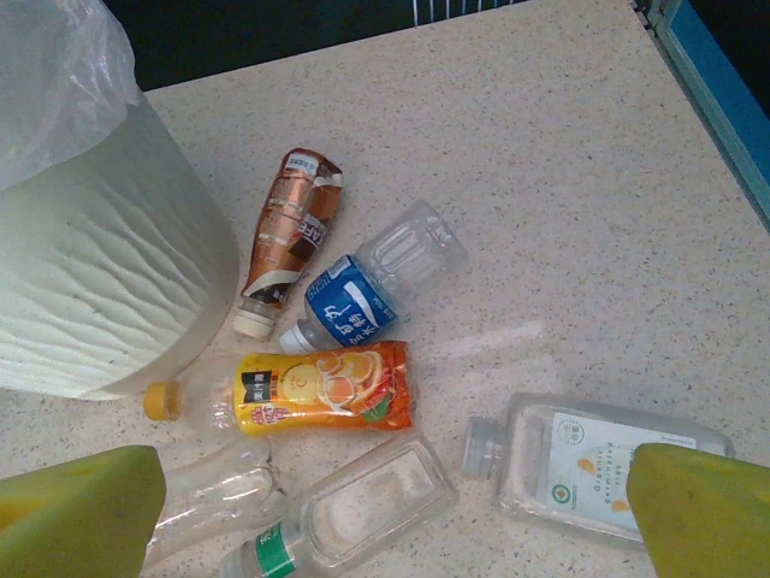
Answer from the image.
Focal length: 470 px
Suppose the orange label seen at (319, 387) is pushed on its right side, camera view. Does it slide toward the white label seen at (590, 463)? No.
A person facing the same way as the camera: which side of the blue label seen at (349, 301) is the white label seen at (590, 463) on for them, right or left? Right.
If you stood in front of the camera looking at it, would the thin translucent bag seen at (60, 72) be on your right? Yes.
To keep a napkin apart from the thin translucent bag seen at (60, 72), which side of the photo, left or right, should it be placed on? Right.
